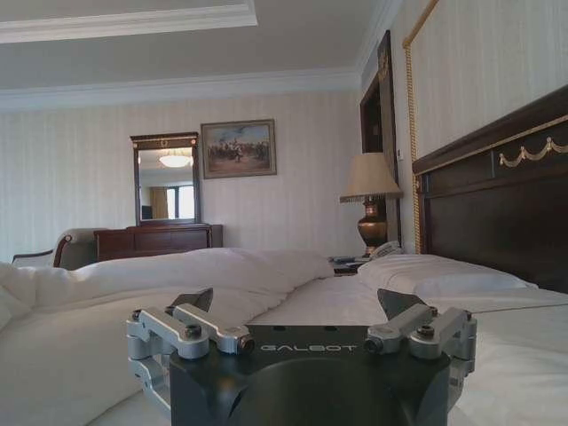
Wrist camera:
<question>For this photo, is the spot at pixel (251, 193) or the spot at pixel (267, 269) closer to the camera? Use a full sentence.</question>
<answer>Comparing how far the spot at pixel (251, 193) and the spot at pixel (267, 269) are from the camera, the nearer is the spot at pixel (267, 269).</answer>
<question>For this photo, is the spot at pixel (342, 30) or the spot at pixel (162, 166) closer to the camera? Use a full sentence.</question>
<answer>Comparing how far the spot at pixel (342, 30) and the spot at pixel (162, 166) are from the camera, the nearer is the spot at pixel (342, 30).</answer>
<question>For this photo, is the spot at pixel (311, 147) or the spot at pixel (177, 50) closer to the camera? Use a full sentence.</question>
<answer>Comparing how far the spot at pixel (311, 147) and the spot at pixel (177, 50) are from the camera, the nearer is the spot at pixel (177, 50).</answer>
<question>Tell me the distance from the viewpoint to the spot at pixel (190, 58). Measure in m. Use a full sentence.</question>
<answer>The depth of the spot at pixel (190, 58) is 3.26 metres.</answer>
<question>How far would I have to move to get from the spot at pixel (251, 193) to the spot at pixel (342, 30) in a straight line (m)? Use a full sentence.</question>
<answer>The distance from the spot at pixel (251, 193) to the spot at pixel (342, 30) is 1.75 metres.</answer>
